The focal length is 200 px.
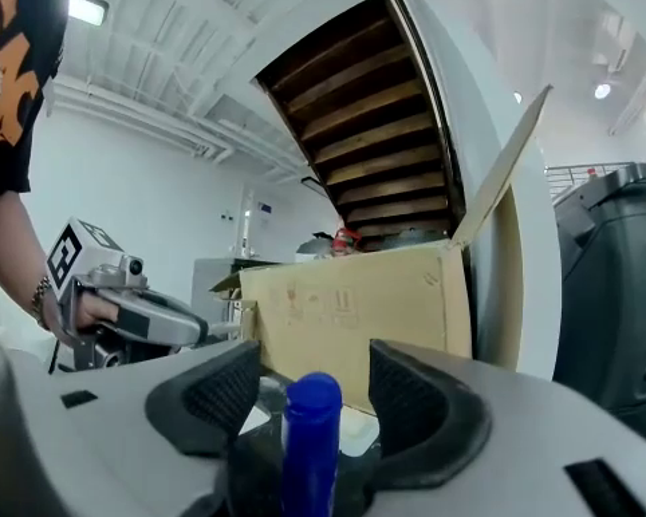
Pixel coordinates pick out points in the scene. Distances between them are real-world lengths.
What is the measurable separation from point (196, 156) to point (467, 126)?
2842 mm

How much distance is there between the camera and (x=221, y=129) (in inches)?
72.03

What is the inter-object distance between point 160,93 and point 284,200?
92.58 inches

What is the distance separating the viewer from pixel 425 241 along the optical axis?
1.209m

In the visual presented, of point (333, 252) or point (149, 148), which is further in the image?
point (149, 148)

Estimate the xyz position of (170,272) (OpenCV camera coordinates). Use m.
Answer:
(-1.743, 0.191, 1.992)

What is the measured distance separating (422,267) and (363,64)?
68.15 inches

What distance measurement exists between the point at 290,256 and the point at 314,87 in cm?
246.5

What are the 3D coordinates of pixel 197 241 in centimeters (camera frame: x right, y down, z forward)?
(-155.2, -18.7, 224.8)

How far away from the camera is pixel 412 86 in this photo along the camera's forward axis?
1142 millimetres

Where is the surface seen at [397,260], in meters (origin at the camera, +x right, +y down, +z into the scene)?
(0.105, 0.004, 0.276)

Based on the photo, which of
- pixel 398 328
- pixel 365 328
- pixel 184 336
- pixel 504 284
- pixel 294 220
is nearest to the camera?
pixel 184 336

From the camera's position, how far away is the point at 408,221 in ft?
7.211

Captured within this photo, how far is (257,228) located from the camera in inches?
114.56

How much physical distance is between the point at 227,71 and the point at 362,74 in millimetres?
1104

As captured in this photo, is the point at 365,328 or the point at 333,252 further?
the point at 333,252

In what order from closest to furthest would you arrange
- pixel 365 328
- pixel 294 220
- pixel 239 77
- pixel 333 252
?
pixel 365 328
pixel 333 252
pixel 239 77
pixel 294 220

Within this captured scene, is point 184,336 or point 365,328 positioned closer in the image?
point 184,336

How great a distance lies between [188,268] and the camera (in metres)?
2.156

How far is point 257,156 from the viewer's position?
2621 mm

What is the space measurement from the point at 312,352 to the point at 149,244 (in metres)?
2.393

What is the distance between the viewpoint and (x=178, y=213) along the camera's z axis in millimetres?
2057

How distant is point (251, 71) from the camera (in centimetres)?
118.8
